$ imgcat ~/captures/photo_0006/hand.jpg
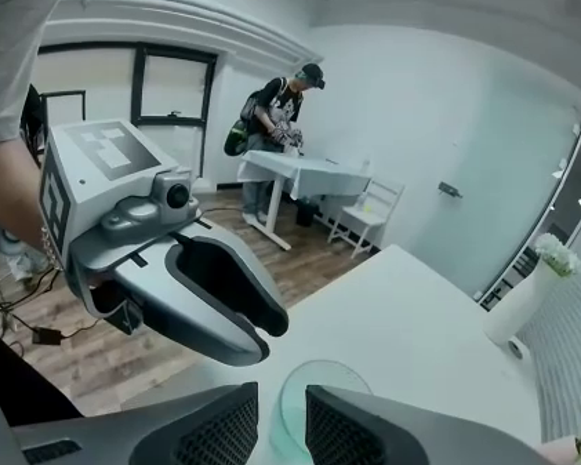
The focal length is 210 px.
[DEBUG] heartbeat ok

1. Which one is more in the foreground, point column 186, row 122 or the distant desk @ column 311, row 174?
the distant desk @ column 311, row 174
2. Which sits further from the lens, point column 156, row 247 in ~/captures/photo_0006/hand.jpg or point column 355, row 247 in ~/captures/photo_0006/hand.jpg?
point column 355, row 247 in ~/captures/photo_0006/hand.jpg
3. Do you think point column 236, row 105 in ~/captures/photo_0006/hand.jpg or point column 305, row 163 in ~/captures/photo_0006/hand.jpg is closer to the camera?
point column 305, row 163 in ~/captures/photo_0006/hand.jpg
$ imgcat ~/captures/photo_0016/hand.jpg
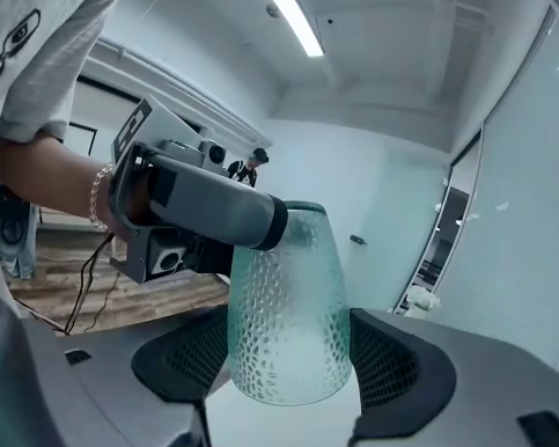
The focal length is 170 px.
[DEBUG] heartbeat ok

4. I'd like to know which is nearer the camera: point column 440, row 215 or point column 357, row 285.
point column 440, row 215
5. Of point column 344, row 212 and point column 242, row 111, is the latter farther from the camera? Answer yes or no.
yes
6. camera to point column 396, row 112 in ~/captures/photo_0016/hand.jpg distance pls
1.95 m
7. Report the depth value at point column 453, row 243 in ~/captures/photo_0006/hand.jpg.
1.74 m
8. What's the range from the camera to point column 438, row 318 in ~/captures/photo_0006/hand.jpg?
0.40 m
